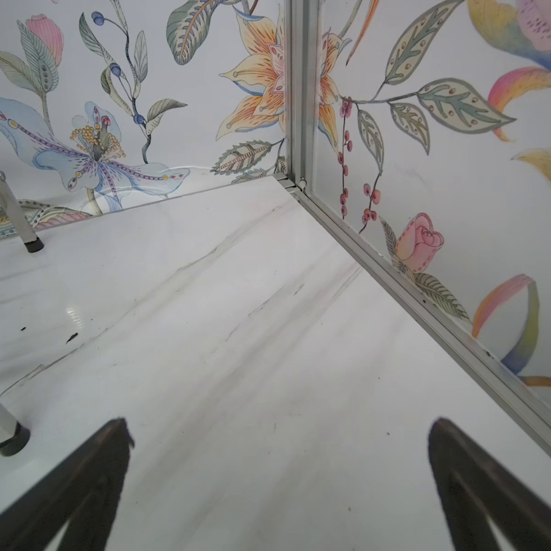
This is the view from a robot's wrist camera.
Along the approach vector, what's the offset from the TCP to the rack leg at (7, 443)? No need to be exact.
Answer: 0.06 meters
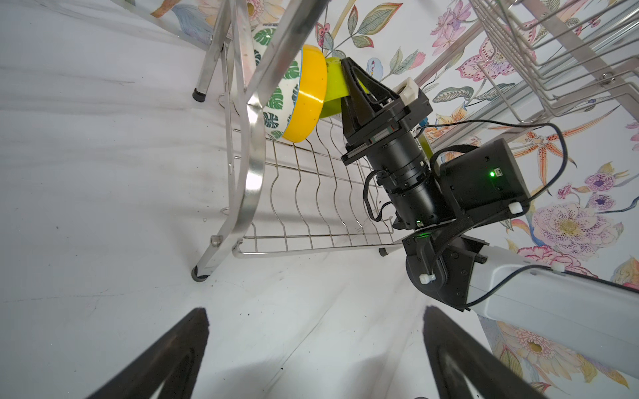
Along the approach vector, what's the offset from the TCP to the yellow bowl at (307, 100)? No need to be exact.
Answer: 0.19 meters
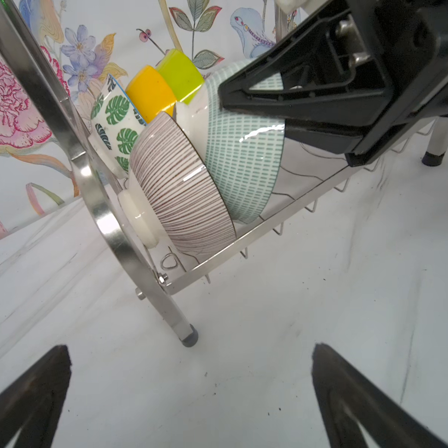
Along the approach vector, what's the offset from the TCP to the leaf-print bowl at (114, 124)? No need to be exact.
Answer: 0.19 meters
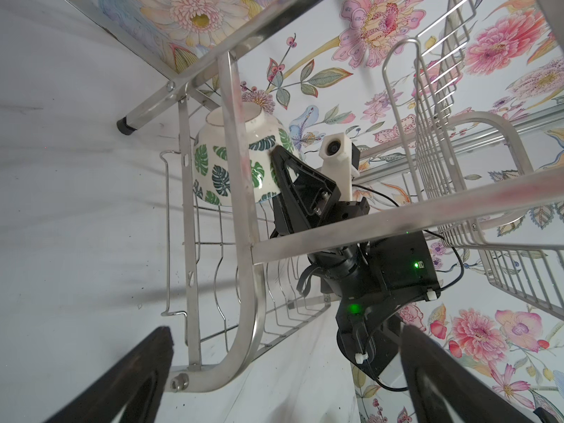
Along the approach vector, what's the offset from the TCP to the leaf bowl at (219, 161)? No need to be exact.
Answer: 0.14 meters
